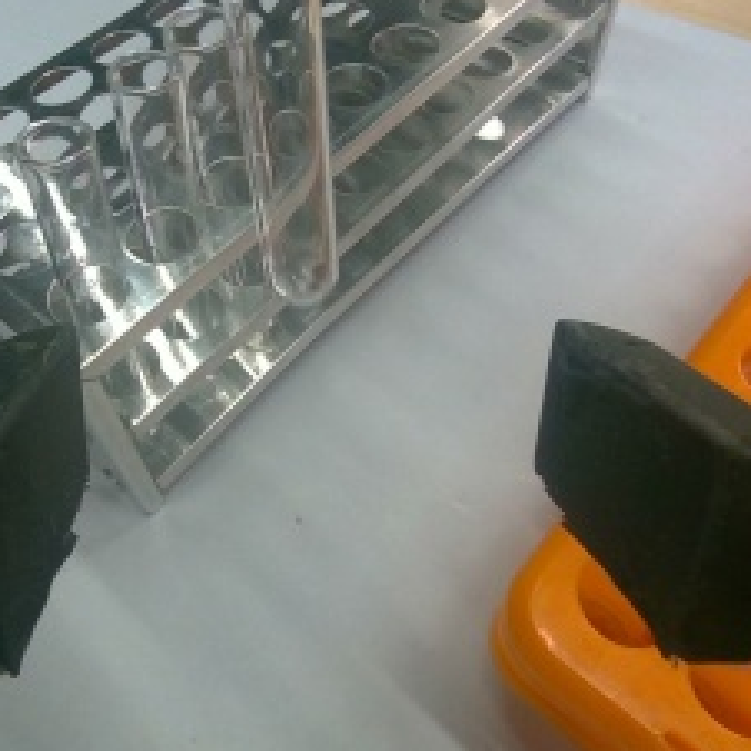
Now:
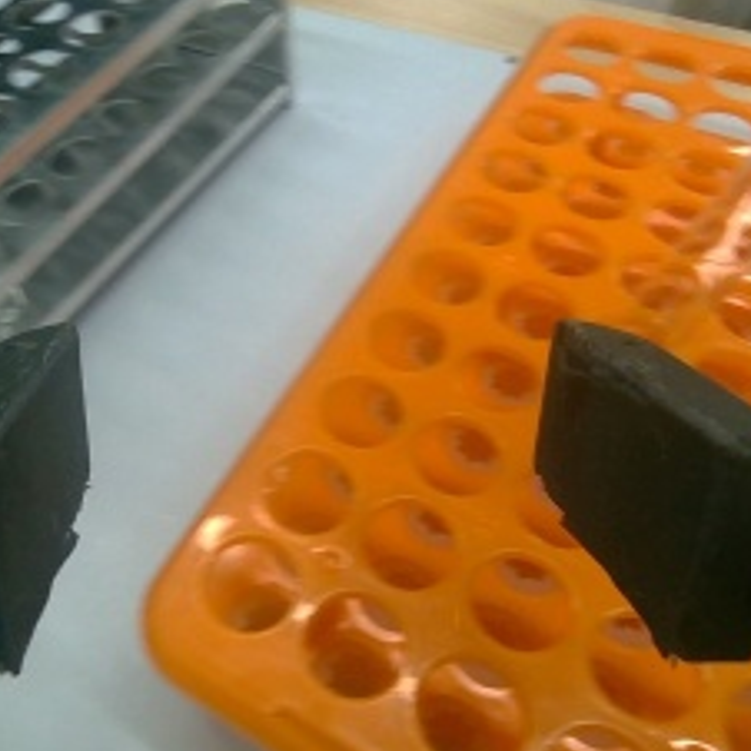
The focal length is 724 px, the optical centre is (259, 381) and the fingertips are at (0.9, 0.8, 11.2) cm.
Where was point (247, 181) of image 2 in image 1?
[538, 173]
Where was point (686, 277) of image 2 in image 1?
out of view
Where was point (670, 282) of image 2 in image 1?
out of view
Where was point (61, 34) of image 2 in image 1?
[420, 10]
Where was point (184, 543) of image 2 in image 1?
[557, 535]
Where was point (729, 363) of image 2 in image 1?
out of view
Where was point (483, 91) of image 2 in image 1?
out of view
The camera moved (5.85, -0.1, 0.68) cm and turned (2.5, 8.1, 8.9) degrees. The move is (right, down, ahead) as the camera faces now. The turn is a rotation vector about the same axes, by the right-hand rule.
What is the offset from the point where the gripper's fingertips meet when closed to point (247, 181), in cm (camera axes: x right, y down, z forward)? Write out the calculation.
Same point in image 1: (538, 173)
Lens distortion: small
Corrected for the turn = (538, 173) rotated by (-2.5, -8.1, -8.9) degrees = (393, 183)
Shift in x = 393 - 247 = 146 px
Pixels from centre = 393 - 259 = 134 px
Depth = (focal length * move right - pixels from centre * move ahead) / shift = (724 * 5.85 - 134 * 0.68) / 146 = (4235.4 - 91.12) / 146 = 4144.28 / 146 = 28.4 cm
Right of the camera = (x - centre x) * depth / focal length = (247 - 259) * 28.4 / 724 = -0.5 cm
Down from the camera = (y - centre y) * depth / focal length = (181 - 381) * 28.4 / 724 = -7.8 cm
Offset = (right, down, depth) - fingertips = (-0.5, -7.8, 28.4) - (0.9, 0.8, 11.2) = (-1.4, -8.6, 17.2) cm
Would the fingertips close on that exact spot? no
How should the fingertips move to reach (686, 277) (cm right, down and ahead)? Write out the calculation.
Same point in image 1: out of view, so can't triangulate
Estimated depth ~ 17.2 cm
Right of the camera = (x - centre x) * depth / focal length = (686 - 259) * 17.2 / 724 = 10.1 cm
Down from the camera = (y - centre y) * depth / focal length = (277 - 381) * 17.2 / 724 = -2.5 cm
Offset = (right, down, depth) - fingertips = (10.1, -2.5, 17.2) - (0.9, 0.8, 11.2) = (9.2, -3.3, 6.0) cm
Would the fingertips close on that exact spot? no
